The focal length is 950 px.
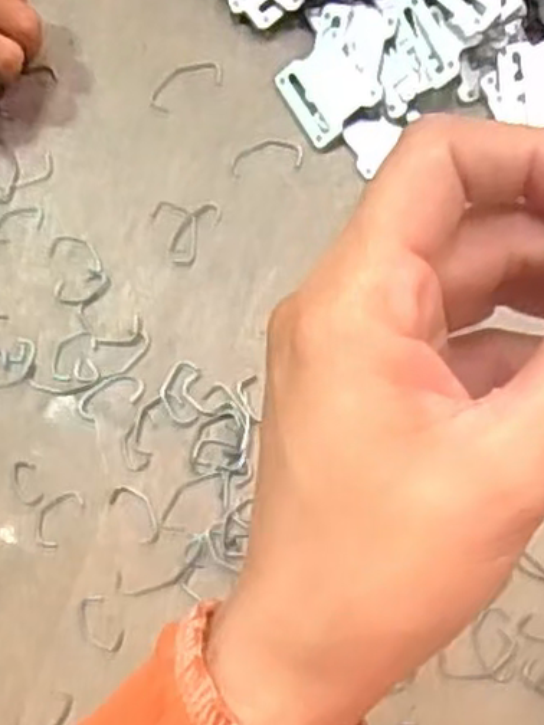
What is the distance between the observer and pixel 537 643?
440 mm

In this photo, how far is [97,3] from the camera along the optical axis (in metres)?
0.558

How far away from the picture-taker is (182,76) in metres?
0.541

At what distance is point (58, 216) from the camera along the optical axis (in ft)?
1.740

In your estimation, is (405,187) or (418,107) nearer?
(405,187)

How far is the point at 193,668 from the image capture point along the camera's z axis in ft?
0.622

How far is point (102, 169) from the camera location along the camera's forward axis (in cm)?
53.4

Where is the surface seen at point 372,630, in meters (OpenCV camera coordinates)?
(0.019, 0.050, 0.174)

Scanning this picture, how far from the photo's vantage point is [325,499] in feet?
0.571

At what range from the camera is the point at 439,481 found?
0.560 feet

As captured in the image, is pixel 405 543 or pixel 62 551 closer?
pixel 405 543

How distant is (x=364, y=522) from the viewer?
172mm

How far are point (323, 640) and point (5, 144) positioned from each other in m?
0.436

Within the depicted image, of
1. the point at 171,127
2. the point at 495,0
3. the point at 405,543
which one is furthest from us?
the point at 171,127

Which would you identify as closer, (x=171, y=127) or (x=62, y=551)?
(x=62, y=551)

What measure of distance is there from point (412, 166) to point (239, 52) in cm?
38.0

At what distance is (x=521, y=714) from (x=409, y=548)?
0.310 metres

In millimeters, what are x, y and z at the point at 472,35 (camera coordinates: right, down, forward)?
(104, -167, 491)

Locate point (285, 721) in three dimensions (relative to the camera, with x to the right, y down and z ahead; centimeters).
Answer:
(0.3, 7.0, 18.1)

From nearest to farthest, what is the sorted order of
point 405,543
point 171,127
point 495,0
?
point 405,543 → point 495,0 → point 171,127

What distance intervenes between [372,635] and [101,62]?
0.447 m

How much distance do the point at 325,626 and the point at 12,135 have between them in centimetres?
43.7

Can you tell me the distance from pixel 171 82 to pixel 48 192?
0.298 feet
